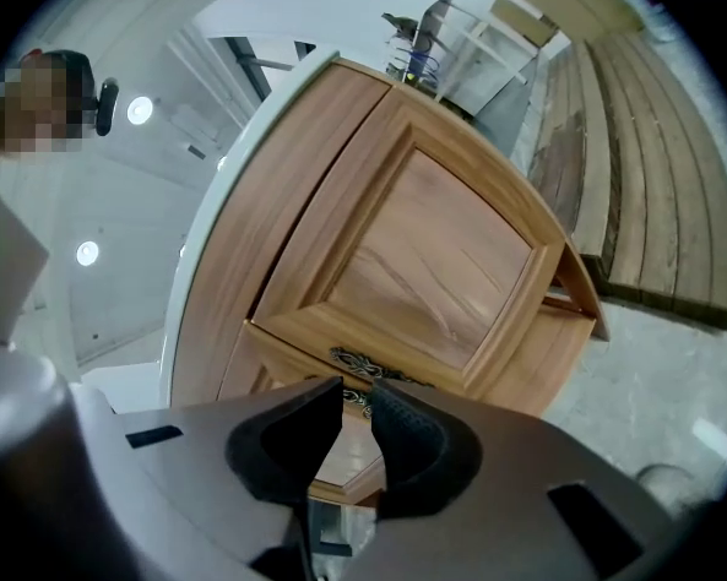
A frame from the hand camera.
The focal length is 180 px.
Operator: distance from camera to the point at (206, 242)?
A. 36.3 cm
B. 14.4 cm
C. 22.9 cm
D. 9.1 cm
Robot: B
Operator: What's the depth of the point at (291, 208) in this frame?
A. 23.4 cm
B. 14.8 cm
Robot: B
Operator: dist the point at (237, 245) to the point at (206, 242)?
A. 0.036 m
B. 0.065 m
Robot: A
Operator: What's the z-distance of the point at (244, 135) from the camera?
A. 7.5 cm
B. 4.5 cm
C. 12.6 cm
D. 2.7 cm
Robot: C
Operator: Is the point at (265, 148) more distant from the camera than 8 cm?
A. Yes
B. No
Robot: A
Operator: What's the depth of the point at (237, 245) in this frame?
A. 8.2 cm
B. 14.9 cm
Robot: B
